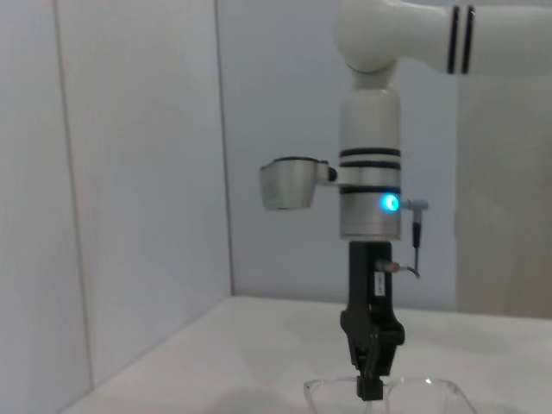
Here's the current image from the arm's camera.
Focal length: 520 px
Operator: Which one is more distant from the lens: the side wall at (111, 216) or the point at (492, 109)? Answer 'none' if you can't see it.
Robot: point at (492, 109)
